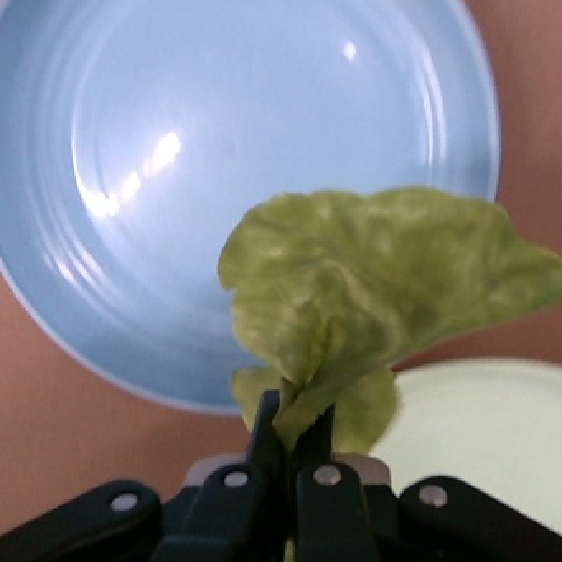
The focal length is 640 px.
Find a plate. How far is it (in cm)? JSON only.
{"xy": [228, 35], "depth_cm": 24.5}
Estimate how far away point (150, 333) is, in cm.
25.7
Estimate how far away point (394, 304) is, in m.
0.148
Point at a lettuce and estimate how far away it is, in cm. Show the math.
Position in the image: (348, 282)
Endpoints: (232, 390), (476, 199)
Apparent size = √((476 - 232)² + (390 - 199)²) = 310 px
Real size ≈ 7.8 cm
Depth = focal length · real size / apparent size = 640 · 7.8 / 310 = 16.1 cm
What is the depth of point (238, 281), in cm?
15.3
